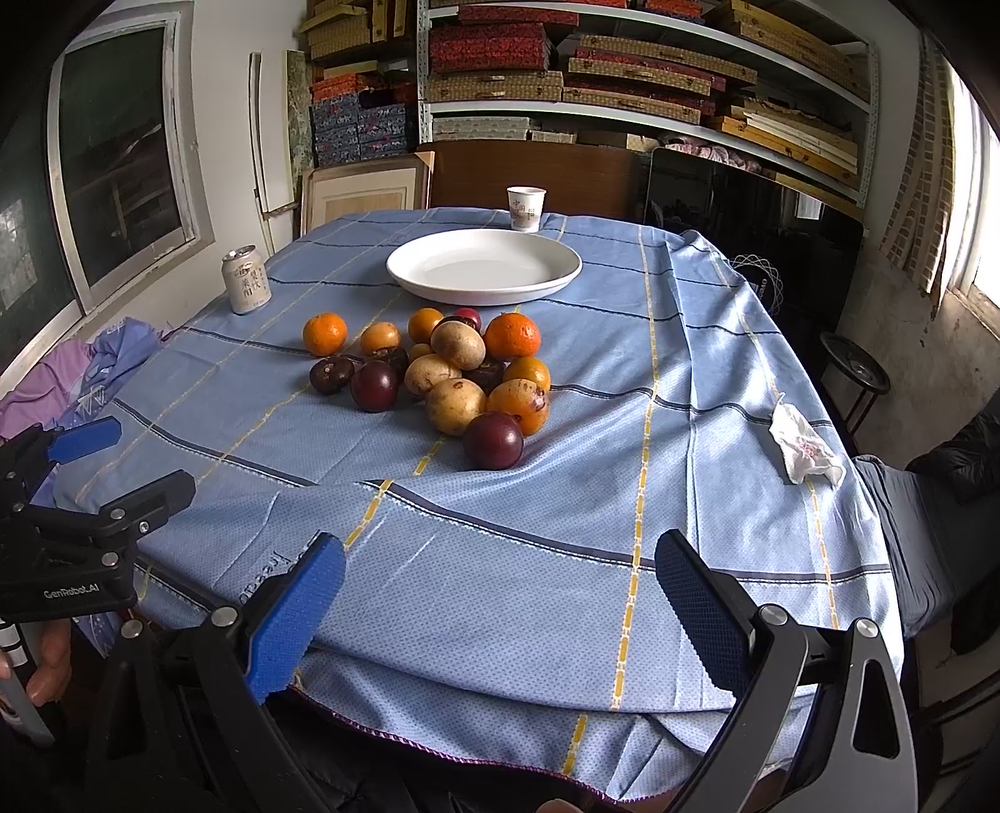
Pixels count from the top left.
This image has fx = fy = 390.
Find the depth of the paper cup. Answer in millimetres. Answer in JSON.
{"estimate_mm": 619}

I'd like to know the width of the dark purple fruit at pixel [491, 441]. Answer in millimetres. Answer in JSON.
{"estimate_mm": 40}

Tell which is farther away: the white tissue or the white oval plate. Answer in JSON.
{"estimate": "white oval plate"}

